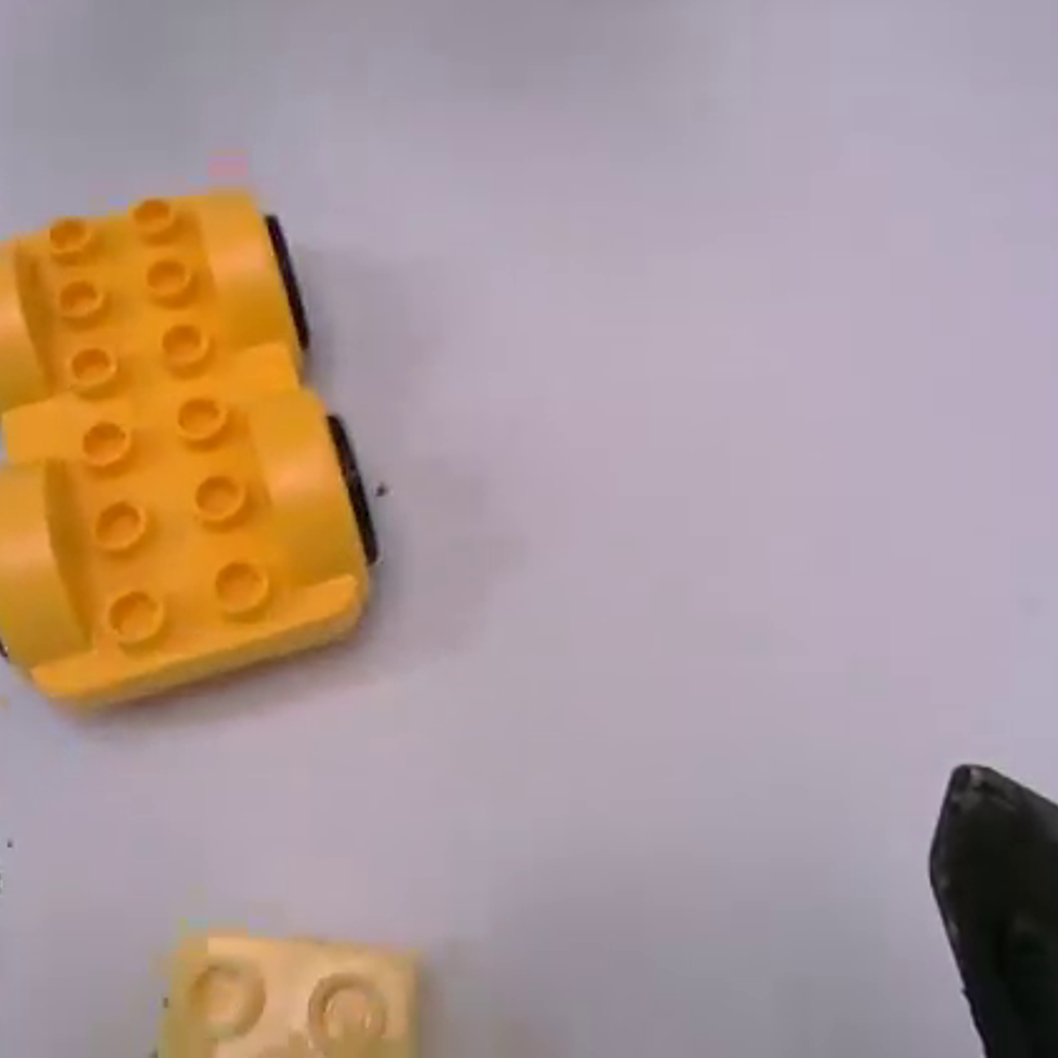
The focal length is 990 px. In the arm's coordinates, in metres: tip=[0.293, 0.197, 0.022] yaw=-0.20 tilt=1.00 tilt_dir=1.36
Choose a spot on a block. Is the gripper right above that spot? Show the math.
Block: pixel (251, 996)
Where the gripper would land: (458, 915)
Gap right in the image ≈ -0.026 m
Gap up in the image ≈ -0.011 m
Image right, in the arm's axes = (cos(yaw), sin(yaw)) = (cos(-0.20), sin(-0.20)) = (0.980, -0.199)
Image up, in the arm's axes = (-sin(yaw), cos(yaw)) = (0.199, 0.980)
Move = gap right × image right + gap up × image up = -0.026 × (0.980, -0.199) + (-0.011) × (0.199, 0.980) = (-0.028, -0.006) m
Goal = tip + move = (0.293, 0.197) + (-0.028, -0.006) = (0.265, 0.191) m
Length of the move = √((-0.028)² + (-0.006)²) = 0.029 m
Lined up (within 0.02 m)? 0.029 ≥ 0.02, so no
